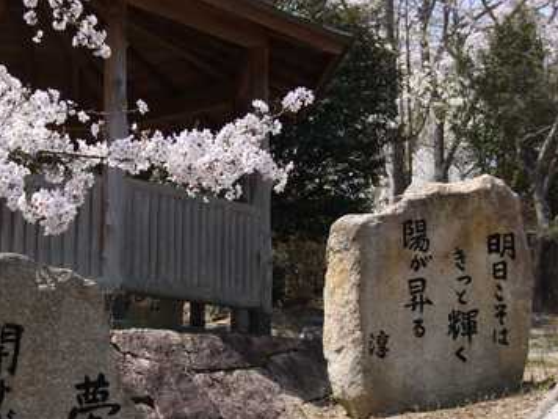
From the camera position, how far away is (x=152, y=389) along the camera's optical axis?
8.85m

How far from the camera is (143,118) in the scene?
1313 centimetres

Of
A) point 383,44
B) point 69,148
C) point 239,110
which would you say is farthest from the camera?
point 383,44

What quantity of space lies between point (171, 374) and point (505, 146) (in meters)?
14.0

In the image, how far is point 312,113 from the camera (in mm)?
15037

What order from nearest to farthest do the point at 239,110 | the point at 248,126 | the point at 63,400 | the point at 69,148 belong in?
the point at 63,400, the point at 69,148, the point at 248,126, the point at 239,110

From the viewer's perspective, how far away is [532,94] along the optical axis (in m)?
20.8

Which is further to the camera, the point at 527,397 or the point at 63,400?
the point at 527,397

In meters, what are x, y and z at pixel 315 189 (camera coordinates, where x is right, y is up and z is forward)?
(0.52, 0.28, 15.39)

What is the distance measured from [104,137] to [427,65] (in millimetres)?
11136

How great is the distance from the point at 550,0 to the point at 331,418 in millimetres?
15588

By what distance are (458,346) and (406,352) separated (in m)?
0.46

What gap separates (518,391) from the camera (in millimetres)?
9510

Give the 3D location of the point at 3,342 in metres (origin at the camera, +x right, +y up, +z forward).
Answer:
(-1.15, -0.56, 4.51)

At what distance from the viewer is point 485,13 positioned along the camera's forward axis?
21.1 meters

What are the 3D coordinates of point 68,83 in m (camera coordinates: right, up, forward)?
(-2.49, 1.48, 12.86)

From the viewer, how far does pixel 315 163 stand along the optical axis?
1530 cm

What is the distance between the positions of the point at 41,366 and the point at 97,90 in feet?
29.3

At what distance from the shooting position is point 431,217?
9.54 meters

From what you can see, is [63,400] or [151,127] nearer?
[63,400]

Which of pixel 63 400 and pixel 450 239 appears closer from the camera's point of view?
pixel 63 400

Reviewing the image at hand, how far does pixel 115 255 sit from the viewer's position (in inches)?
363

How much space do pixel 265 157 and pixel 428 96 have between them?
1180 cm
